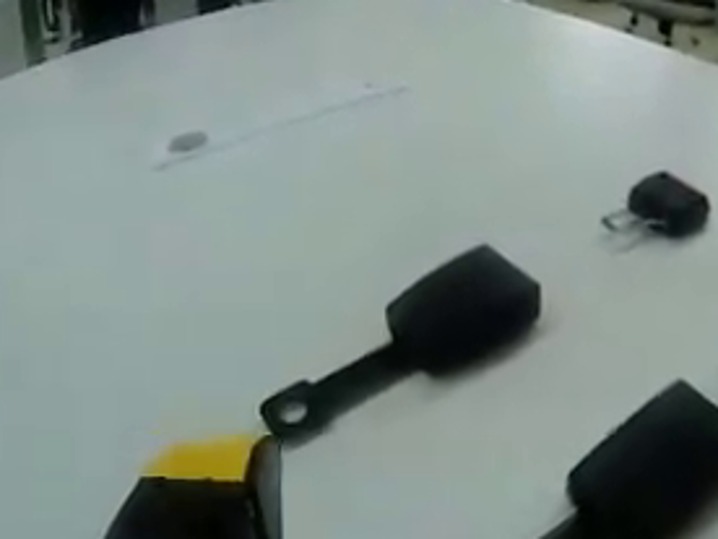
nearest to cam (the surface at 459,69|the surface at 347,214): the surface at 347,214
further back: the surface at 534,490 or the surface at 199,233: the surface at 199,233
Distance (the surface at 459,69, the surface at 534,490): 552 mm
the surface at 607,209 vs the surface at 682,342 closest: the surface at 682,342
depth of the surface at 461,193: 414 mm
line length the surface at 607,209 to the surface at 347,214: 193 mm
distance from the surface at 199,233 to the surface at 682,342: 333 mm
